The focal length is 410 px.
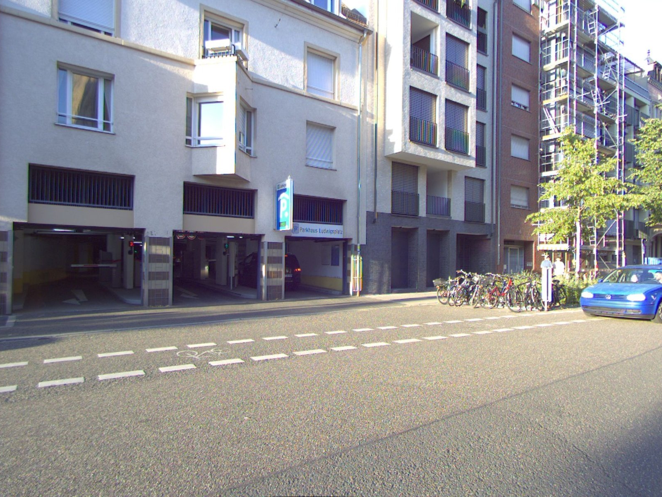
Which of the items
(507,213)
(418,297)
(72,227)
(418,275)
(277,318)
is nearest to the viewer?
(277,318)

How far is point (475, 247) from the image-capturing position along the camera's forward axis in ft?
75.4

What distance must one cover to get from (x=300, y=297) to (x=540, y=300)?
25.5ft

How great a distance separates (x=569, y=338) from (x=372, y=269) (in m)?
9.98

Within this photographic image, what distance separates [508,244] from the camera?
966 inches

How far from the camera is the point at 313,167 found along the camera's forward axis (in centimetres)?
1554

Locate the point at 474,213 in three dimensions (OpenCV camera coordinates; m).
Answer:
(7.55, -1.79, 21.87)

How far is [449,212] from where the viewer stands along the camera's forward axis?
67.0ft

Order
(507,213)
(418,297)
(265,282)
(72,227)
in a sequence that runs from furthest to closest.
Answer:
1. (507,213)
2. (418,297)
3. (265,282)
4. (72,227)

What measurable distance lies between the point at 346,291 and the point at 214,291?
529 cm

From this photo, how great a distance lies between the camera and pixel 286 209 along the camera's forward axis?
13.6 m

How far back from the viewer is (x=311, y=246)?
19.4 meters

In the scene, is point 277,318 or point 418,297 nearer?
point 277,318

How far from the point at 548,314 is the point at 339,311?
5659 mm

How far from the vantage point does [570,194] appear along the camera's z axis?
17109mm

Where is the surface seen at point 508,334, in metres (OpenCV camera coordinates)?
(3.52, 1.63, 8.28)

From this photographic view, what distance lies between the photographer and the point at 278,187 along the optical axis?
14.1 meters

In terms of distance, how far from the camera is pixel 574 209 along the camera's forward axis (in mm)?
16847

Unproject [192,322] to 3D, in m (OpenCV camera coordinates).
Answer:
(-3.29, 1.68, 9.48)

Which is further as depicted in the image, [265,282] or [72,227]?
[265,282]

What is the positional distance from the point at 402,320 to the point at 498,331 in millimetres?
2332

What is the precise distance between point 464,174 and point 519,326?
1362 centimetres

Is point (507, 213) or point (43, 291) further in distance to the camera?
point (507, 213)
